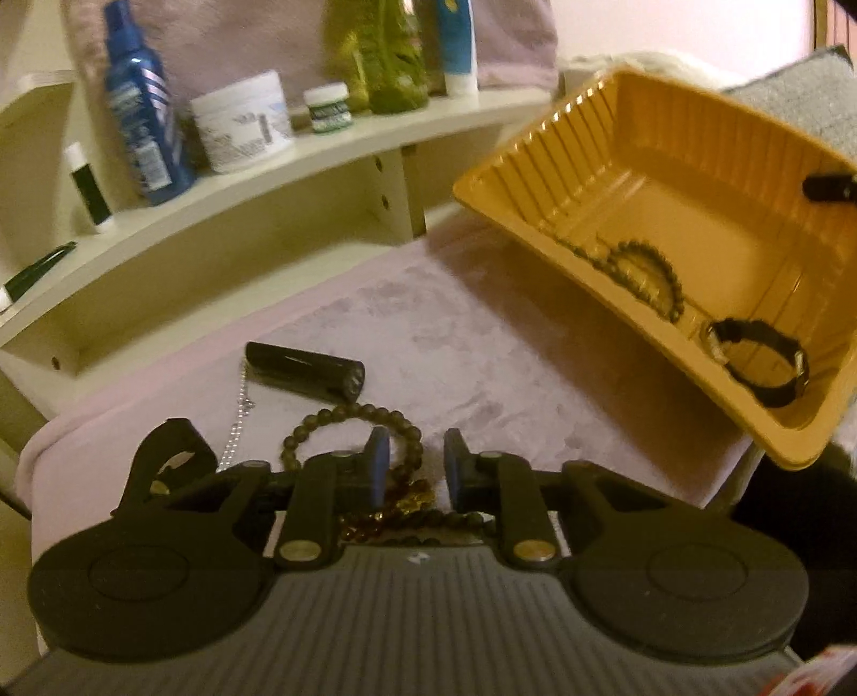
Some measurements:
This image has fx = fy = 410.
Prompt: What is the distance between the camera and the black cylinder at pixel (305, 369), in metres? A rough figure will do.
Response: 0.20 m.

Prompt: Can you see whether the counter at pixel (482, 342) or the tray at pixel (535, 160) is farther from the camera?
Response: The tray.

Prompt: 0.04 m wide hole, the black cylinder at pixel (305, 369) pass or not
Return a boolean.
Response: True

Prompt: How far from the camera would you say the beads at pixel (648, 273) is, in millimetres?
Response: 227 mm.

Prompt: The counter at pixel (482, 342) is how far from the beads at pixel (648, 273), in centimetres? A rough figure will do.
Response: 12 cm.

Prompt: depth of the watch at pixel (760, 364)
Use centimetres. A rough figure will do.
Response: 17 cm.

